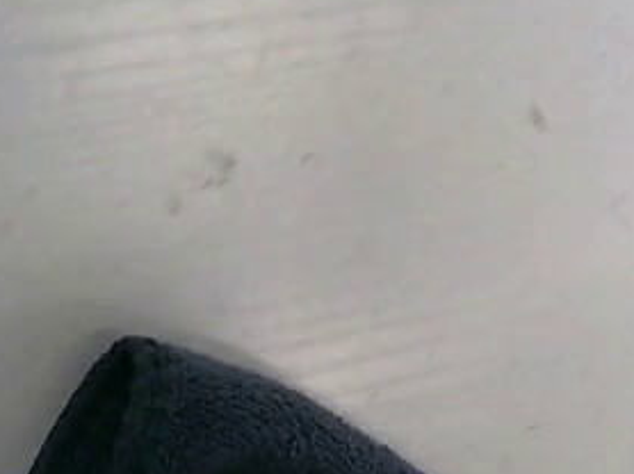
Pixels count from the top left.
> How far away does pixel x=366, y=23 sit from the point where this was shot?
Approximately 14.7 cm.
> How far away does pixel x=299, y=162 sit from the point where this was shot?
Approximately 14.6 cm.
> How far away does pixel x=283, y=142 sit from the point where this was shot?
Approximately 14.5 cm.
> How far away does pixel x=329, y=69 sit from the point where this was shot?
Approximately 14.6 cm.
